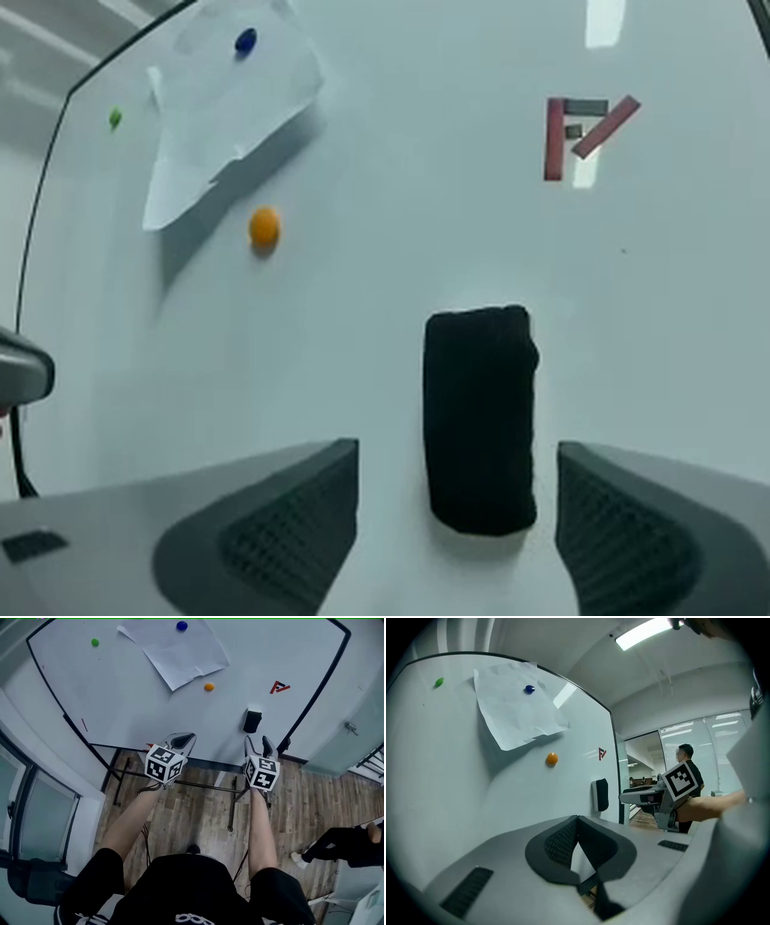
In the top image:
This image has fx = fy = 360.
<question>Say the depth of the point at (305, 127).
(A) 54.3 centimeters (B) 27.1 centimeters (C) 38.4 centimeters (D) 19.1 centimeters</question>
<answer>(B) 27.1 centimeters</answer>
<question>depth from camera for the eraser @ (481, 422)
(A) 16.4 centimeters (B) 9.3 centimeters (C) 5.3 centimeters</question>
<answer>(A) 16.4 centimeters</answer>
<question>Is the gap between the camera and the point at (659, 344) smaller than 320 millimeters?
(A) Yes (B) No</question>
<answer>(A) Yes</answer>
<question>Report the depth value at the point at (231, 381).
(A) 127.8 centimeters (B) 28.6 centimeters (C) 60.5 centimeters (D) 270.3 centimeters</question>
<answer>(B) 28.6 centimeters</answer>
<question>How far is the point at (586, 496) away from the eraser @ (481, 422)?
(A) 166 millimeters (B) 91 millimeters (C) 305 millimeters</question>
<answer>(B) 91 millimeters</answer>
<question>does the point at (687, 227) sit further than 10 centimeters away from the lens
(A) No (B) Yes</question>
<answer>(B) Yes</answer>
